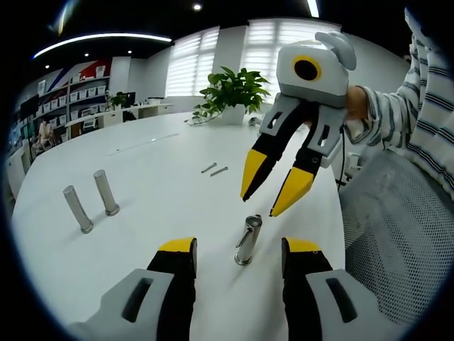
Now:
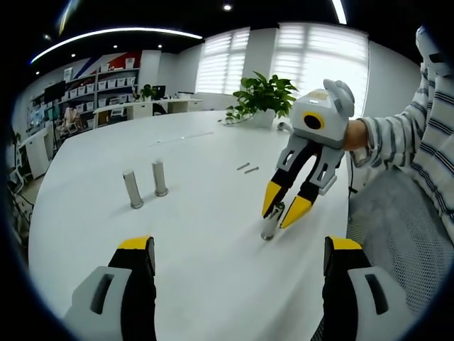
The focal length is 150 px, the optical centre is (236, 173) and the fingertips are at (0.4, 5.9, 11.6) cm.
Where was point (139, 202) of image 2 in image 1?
[88, 224]
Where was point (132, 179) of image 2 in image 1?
[74, 198]
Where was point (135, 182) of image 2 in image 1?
[79, 201]
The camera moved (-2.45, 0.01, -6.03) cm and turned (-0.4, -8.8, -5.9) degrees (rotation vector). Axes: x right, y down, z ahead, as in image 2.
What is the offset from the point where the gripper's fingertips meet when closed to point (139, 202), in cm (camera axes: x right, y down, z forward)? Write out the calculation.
Match in image 1: (88, 224)
Lens distortion: too large to triangulate
Depth ≈ 20.6 cm
Right of the camera ≈ -16.0 cm
Down from the camera ≈ 4.7 cm
From the fingertips = (right, down, depth) − fingertips = (-16.0, 4.7, 20.6) − (0.4, 5.9, 11.6) = (-16.4, -1.2, 9.0) cm
If I closed now, would that point be between the fingertips? no
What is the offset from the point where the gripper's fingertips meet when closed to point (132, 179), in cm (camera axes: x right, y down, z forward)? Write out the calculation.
Match in image 1: (74, 198)
Lens distortion: too large to triangulate
Depth ≈ 18.5 cm
Right of the camera ≈ -15.5 cm
Down from the camera ≈ 0.9 cm
From the fingertips = (right, down, depth) − fingertips = (-15.5, 0.9, 18.5) − (0.4, 5.9, 11.6) = (-15.9, -5.0, 6.9) cm
If I closed now, would that point be between the fingertips? no
